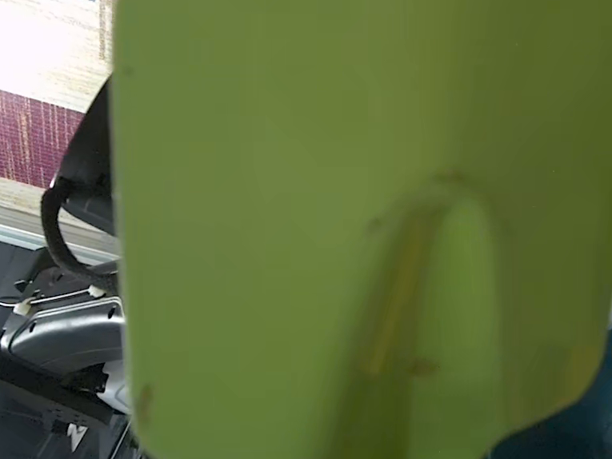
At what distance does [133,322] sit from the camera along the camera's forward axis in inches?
2.74

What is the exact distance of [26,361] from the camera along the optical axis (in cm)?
43.2

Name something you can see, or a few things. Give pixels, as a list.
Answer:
- green blade [373,53]

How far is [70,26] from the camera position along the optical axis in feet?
2.146

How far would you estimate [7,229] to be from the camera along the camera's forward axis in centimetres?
83.2

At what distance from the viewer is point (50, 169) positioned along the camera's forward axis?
0.787m

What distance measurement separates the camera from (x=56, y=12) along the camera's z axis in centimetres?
64.8

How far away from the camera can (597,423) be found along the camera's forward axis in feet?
0.977

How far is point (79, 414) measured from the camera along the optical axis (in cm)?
45.2
